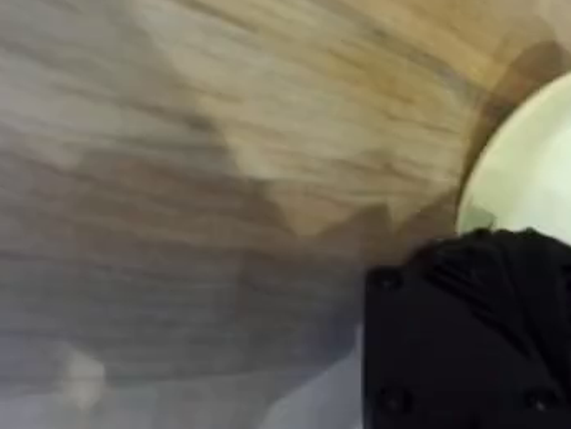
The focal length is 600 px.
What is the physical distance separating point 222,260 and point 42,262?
0.04m

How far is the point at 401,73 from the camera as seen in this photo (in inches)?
6.33

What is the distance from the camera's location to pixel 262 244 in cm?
14.4

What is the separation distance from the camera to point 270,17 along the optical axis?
0.13m

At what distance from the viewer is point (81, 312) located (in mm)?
118

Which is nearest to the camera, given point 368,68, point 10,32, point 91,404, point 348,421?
point 10,32

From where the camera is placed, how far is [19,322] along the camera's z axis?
11.1 cm

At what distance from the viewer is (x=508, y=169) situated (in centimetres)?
19.4

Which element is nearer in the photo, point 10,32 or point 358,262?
point 10,32

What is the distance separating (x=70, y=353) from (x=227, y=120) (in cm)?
5.5

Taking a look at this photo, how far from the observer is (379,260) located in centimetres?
17.5

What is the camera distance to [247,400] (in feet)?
0.50

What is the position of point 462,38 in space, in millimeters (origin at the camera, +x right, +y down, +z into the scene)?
(53, -53, 175)

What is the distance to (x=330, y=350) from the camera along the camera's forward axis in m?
0.17

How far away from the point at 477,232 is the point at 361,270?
0.05 meters

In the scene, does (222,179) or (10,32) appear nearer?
(10,32)

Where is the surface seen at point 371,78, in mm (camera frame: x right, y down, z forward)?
(22, -35, 153)

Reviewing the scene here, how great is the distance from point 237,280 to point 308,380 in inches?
1.72

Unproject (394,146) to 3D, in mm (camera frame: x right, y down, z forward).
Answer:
(31, -19, 166)

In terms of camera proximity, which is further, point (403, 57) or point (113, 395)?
point (403, 57)

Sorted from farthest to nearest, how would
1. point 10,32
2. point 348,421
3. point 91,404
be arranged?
point 348,421 > point 91,404 > point 10,32

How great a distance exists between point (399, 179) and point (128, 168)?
83 millimetres

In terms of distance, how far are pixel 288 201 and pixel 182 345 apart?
0.04m
